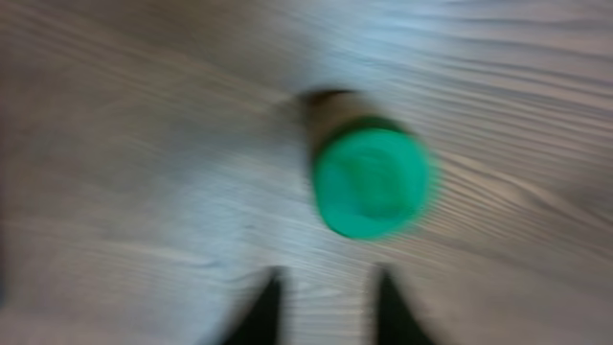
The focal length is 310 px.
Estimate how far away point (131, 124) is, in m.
0.221
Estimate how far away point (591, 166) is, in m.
0.251
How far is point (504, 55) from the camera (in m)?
0.210
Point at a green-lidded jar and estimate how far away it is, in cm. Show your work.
Position in the image: (374, 171)
Opposite edges: (312, 168), (429, 155)
Span in the image = √((429 − 312)² + (168 − 155)²) = 118 px
Physical span ≈ 5.6 cm
Distance = focal length × physical span ÷ span in the image = 310 × 5.6 ÷ 118 = 14.7 cm
